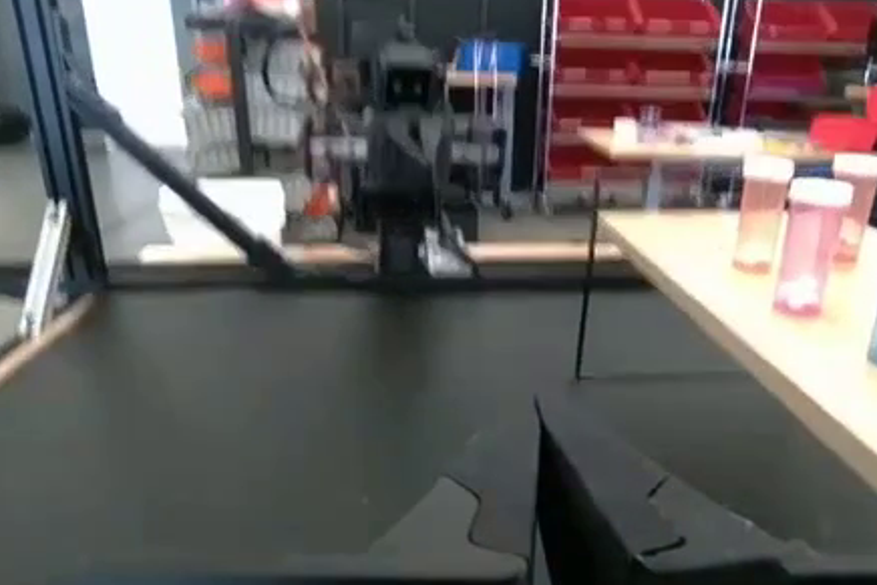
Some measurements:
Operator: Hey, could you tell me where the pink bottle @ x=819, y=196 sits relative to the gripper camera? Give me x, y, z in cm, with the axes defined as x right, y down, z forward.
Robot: (16.2, -5.1, 29.6)
